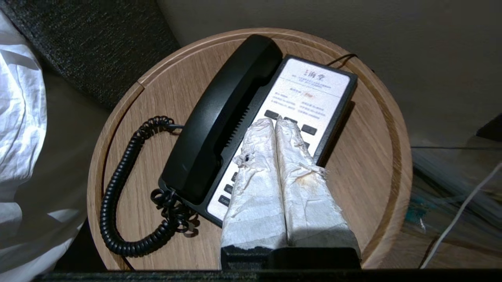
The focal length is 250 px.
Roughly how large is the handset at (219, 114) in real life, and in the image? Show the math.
True span ≈ 19.6 cm
Endpoints: (176, 193), (264, 36)
Span in the image = √((264 - 176)² + (193 - 36)²) = 180 px
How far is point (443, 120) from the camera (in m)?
0.546
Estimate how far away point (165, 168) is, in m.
0.252
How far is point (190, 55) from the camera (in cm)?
37.1
